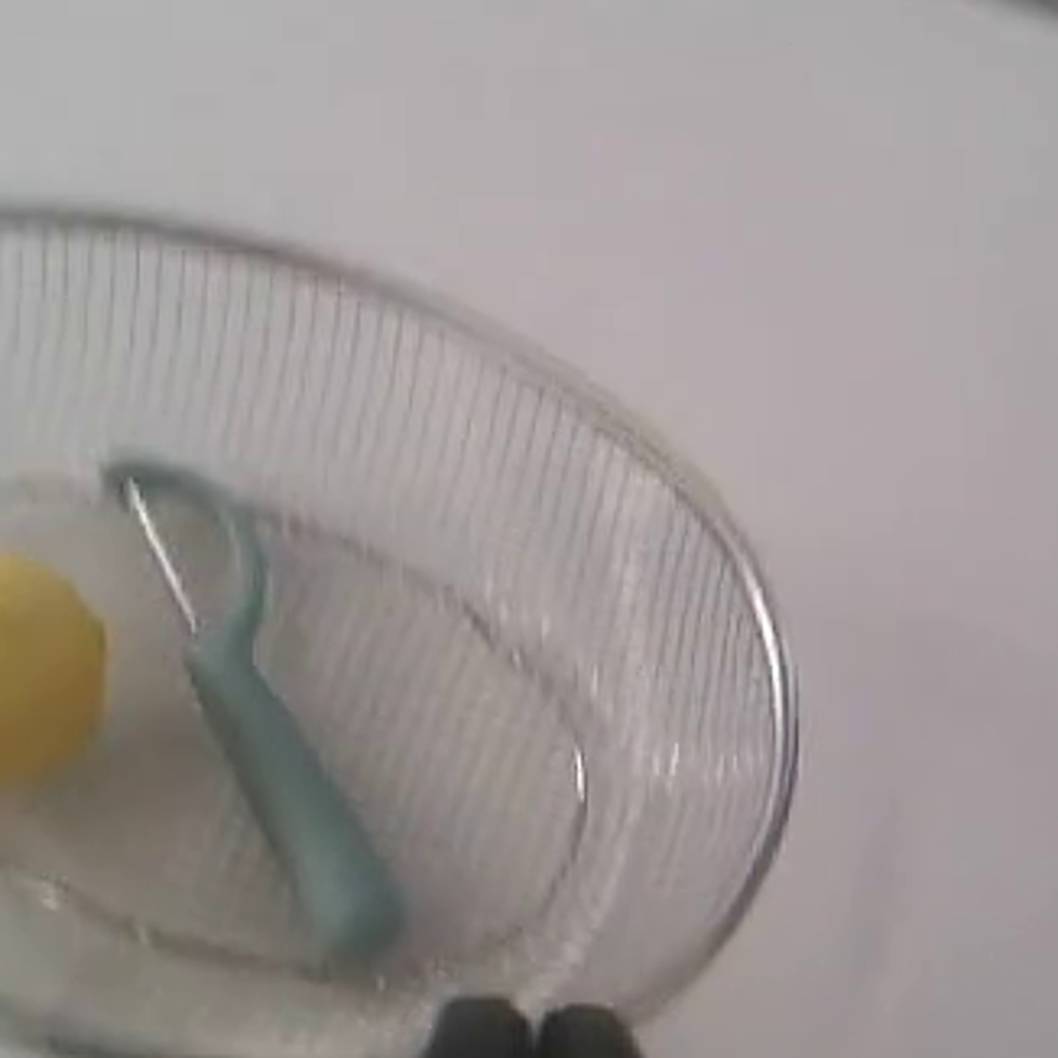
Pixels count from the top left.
How far does the peeler handle lie from the point of view of this shot, in centimeters? Roughly is fine. Answer in JSON. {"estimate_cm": 41}
Can you estimate how wide the peeler handle actually is, in centimeters? Roughly is fine. Answer in JSON. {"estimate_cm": 2}
